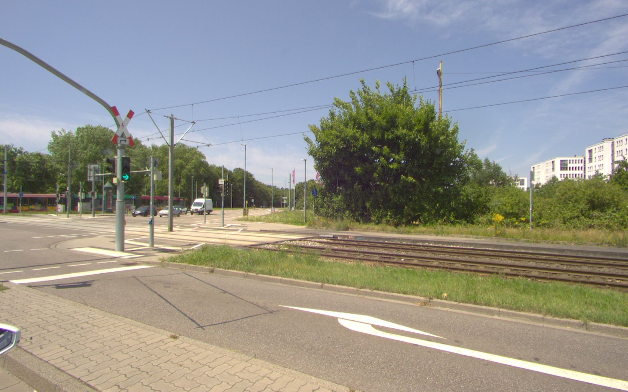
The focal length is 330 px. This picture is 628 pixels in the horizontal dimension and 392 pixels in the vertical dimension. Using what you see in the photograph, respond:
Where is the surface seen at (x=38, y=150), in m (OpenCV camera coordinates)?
(-56.72, -8.94, 68.56)

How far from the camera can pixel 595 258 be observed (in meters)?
11.3

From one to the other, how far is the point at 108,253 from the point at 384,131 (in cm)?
1807

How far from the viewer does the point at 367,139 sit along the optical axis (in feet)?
74.1

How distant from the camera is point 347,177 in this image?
24924 mm

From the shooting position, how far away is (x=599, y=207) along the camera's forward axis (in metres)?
18.5

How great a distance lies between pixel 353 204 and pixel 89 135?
71.5 meters

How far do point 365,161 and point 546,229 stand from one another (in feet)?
40.4

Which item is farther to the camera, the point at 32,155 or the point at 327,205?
the point at 32,155

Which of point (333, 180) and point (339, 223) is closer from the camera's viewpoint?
point (339, 223)

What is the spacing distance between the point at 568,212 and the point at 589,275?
12.2m

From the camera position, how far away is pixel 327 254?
11486mm

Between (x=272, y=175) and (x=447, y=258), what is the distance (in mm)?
55847

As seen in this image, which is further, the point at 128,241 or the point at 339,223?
the point at 339,223

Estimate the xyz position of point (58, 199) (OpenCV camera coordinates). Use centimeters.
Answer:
(-3695, 47, 4793)

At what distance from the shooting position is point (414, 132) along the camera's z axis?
2074 centimetres

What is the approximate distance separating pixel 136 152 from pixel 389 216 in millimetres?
72933

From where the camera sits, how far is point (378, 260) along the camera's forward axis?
411 inches

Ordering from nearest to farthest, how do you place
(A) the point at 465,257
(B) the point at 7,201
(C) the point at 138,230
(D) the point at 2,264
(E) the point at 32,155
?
(D) the point at 2,264 < (A) the point at 465,257 < (C) the point at 138,230 < (B) the point at 7,201 < (E) the point at 32,155

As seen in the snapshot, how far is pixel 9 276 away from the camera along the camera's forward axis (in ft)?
22.5

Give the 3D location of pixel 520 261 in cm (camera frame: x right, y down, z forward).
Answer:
(703, 213, 1121)

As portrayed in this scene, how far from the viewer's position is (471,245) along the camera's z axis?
14476 millimetres

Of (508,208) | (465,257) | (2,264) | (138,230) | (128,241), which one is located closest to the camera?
(2,264)
